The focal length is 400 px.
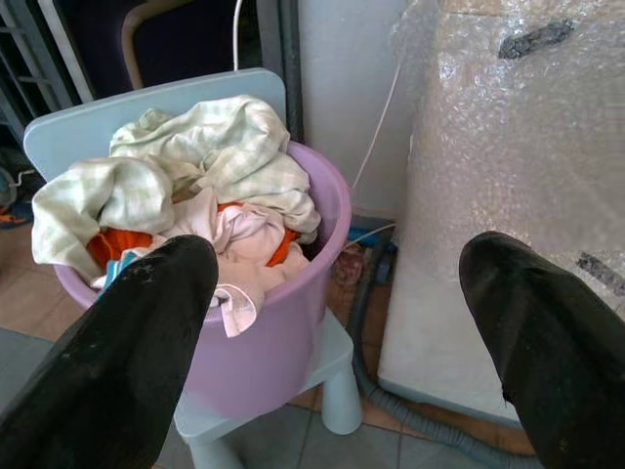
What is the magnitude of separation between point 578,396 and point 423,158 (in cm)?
39.7

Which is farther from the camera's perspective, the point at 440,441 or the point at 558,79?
the point at 440,441

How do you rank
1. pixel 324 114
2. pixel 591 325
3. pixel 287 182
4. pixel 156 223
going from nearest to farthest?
pixel 591 325
pixel 156 223
pixel 287 182
pixel 324 114

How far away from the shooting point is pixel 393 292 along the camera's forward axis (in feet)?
2.127

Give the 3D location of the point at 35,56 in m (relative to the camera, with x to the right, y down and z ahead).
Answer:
(-0.790, -0.503, 1.109)

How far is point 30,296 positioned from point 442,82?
1.168 m

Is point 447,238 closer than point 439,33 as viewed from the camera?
No

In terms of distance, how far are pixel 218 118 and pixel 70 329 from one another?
51.0 cm

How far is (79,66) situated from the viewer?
121.5 cm

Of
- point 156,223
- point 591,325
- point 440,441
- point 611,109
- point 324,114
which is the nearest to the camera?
point 591,325

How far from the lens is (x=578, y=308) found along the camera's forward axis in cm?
6.5

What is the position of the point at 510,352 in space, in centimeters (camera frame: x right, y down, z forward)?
(4.0, 2.4, 8.0)

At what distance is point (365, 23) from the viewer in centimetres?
87.2

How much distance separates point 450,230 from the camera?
45.4 centimetres

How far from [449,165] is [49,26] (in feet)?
4.150

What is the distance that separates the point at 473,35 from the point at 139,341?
0.381 metres

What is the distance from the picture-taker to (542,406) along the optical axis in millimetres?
70

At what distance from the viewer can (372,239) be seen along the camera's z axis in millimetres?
1136

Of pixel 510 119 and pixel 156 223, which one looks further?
pixel 156 223

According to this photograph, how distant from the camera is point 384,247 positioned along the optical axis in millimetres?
1088

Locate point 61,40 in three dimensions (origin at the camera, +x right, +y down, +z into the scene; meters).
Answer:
(-0.750, -0.571, 1.157)

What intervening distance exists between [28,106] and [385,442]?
1.362 metres

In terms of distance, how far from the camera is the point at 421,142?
43.0 centimetres
